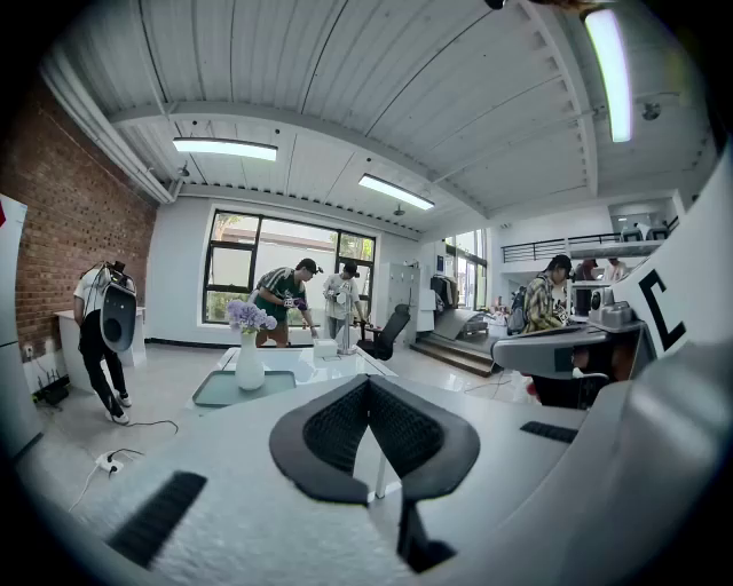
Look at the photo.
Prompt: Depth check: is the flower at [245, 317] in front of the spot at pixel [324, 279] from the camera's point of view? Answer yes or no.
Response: Yes

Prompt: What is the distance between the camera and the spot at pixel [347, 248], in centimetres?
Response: Depth: 387.8 centimetres.

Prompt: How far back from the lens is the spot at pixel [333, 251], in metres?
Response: About 3.739 metres.

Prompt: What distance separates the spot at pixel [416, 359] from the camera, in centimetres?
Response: Around 304.1 centimetres.

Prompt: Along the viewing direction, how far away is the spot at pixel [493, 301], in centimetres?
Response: Close to 523.7 centimetres.

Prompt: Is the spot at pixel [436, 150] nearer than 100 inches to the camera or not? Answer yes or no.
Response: Yes

